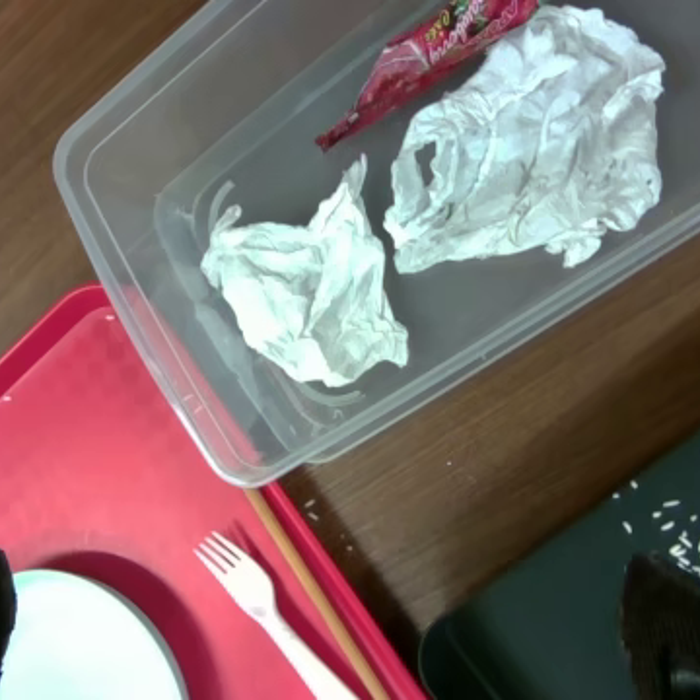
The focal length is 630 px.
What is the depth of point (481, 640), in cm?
32.0
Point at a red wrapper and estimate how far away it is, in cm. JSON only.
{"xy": [419, 59], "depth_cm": 31.7}
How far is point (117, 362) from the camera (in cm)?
39.2
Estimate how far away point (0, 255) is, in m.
0.424
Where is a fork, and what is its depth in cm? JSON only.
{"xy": [236, 570], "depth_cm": 36.2}
